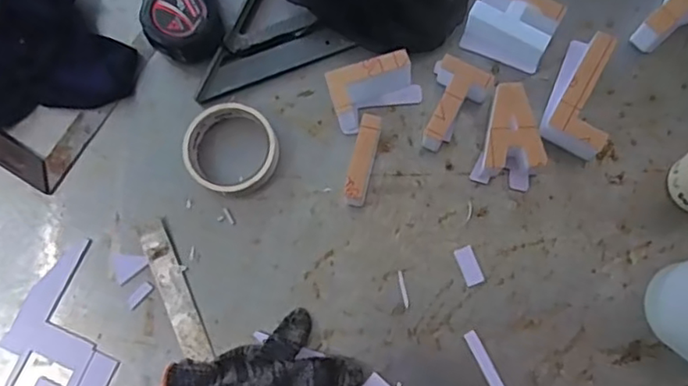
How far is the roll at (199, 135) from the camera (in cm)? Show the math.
Opposite edges: (182, 149), (280, 149)
Physical span ≈ 9.6 cm
Apparent span = 280 − 182 = 98 px
Focal length ≈ 610 px
Distance from the camera = focal length × physical span / apparent span = 610 × 9.6 / 98 = 59.8 cm
